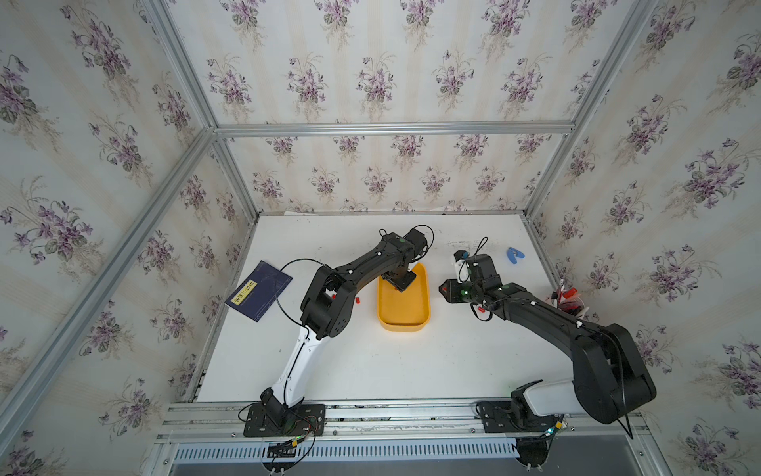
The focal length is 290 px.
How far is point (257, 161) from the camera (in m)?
1.072
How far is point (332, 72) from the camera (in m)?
0.860
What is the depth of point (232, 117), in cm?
93.9
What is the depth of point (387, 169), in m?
1.118
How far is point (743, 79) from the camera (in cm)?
56.8
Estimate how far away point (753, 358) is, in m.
0.557
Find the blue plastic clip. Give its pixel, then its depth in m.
(511, 252), 1.085 m
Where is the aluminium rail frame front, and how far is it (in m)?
(443, 438), 0.727 m
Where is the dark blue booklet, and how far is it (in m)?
(253, 297), 0.959 m
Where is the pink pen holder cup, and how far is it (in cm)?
(570, 301), 86.1 cm
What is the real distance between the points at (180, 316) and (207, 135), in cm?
55.2
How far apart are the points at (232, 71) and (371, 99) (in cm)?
41.1
